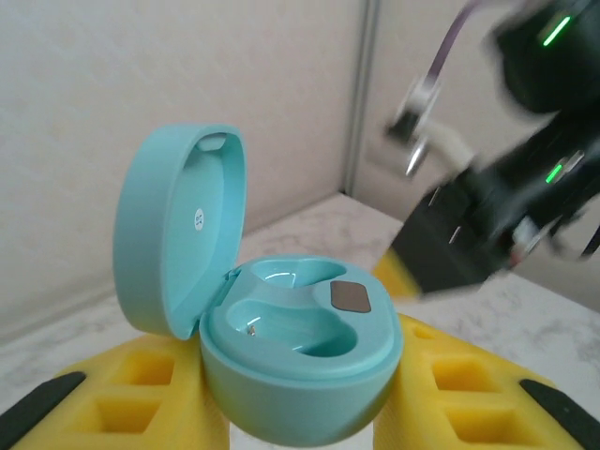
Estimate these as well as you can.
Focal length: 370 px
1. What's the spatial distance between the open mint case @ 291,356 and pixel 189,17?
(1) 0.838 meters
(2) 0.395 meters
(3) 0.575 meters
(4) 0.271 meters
3
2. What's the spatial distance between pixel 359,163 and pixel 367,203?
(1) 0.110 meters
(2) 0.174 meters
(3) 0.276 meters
1
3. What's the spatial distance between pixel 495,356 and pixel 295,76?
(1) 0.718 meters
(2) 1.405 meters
1
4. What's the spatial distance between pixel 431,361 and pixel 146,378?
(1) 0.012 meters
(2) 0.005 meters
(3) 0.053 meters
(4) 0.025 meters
3
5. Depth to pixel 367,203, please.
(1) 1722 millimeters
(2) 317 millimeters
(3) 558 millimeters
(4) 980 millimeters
4
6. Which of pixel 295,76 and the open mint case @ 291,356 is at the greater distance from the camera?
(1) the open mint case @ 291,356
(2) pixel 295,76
2
